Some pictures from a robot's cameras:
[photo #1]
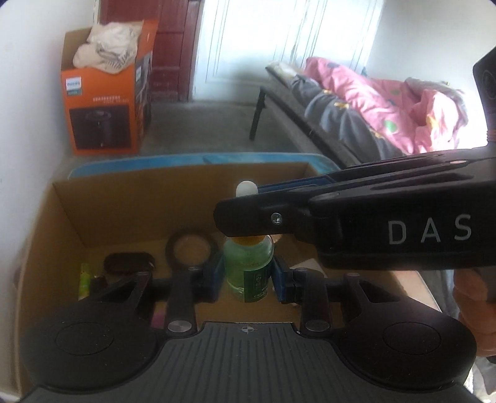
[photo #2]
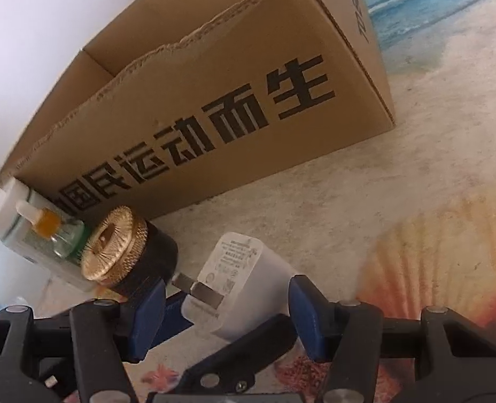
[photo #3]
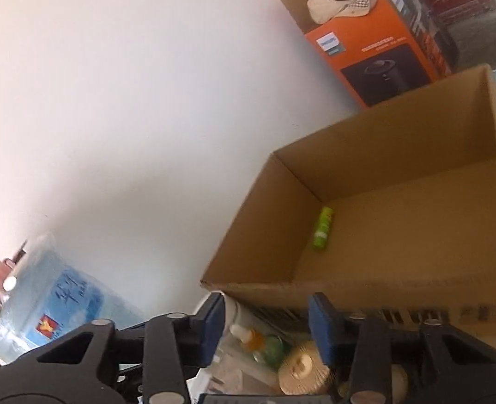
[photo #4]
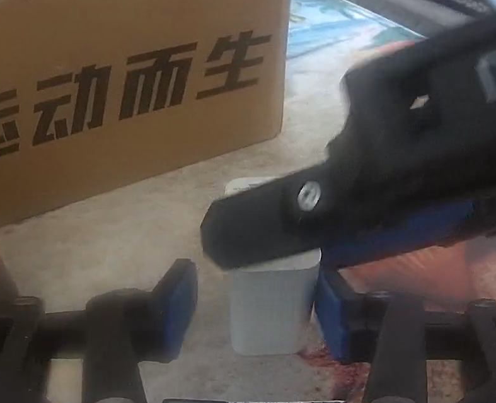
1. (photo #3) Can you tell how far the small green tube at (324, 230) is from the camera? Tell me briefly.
Depth: 0.438 m.
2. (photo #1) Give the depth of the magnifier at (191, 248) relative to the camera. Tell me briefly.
0.267 m or so.
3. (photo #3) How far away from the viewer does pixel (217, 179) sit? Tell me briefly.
About 1.084 m.
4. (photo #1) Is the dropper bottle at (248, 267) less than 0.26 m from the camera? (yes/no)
Yes.
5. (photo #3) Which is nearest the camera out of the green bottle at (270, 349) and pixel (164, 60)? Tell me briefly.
The green bottle at (270, 349).
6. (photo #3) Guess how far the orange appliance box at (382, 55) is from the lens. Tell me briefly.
1.193 m.
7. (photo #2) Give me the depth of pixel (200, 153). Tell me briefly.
I'd estimate 0.240 m.
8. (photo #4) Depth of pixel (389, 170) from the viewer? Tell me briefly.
About 0.061 m from the camera.
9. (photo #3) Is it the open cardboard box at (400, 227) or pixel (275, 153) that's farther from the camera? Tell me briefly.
I'd go with pixel (275, 153).
